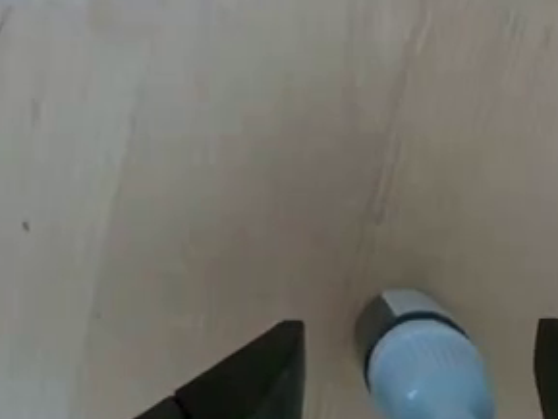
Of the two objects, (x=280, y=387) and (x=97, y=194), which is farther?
(x=97, y=194)

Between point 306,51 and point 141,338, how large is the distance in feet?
0.209

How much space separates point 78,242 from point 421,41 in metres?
0.076

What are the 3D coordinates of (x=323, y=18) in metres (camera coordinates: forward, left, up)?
(0.121, -0.009, 0.036)

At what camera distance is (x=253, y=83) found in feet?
0.398

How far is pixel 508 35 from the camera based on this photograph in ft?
0.397

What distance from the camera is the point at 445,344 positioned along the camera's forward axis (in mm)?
96

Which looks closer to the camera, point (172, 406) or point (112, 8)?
point (172, 406)

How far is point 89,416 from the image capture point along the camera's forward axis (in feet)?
0.407

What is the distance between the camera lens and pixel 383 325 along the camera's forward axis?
0.111 meters

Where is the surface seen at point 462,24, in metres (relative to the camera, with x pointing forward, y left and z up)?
(0.121, -0.036, 0.036)

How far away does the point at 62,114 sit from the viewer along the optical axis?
12.1cm

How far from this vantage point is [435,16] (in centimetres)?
12.1

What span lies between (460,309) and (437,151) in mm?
32

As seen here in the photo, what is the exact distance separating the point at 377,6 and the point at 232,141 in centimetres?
3.8

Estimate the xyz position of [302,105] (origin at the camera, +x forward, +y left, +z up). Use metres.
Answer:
(0.121, -0.005, 0.020)

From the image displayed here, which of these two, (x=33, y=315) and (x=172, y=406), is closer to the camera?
(x=172, y=406)

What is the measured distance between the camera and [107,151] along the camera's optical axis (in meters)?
0.122

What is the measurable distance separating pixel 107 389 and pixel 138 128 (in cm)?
5.1

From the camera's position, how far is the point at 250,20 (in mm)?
121
